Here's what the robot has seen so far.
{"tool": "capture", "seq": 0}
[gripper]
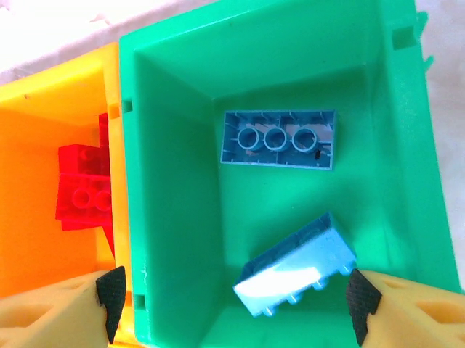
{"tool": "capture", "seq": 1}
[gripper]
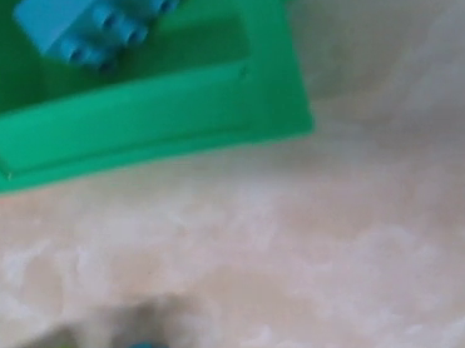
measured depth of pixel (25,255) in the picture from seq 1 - 213 mm
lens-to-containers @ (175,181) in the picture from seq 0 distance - 152 mm
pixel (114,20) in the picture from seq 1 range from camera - 175 mm
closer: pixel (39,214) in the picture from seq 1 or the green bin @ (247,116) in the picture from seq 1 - The green bin @ (247,116) in the picture from seq 1
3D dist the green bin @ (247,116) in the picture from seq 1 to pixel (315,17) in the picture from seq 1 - 54 mm
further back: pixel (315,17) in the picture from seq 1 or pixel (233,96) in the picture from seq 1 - Pixel (315,17) in the picture from seq 1
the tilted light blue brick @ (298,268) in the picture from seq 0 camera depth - 143 mm
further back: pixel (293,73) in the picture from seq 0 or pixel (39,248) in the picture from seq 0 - Pixel (39,248) in the picture from seq 0
